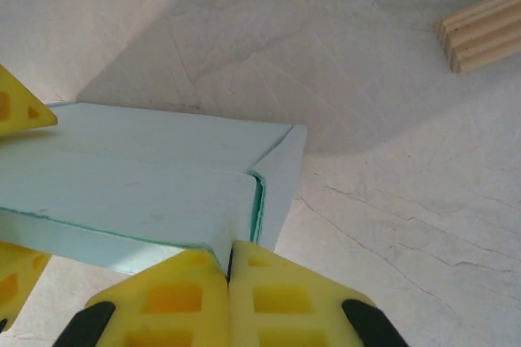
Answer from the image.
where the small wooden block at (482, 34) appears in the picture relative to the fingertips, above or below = above
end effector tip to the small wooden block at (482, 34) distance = 16.7 cm
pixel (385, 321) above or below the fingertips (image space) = below
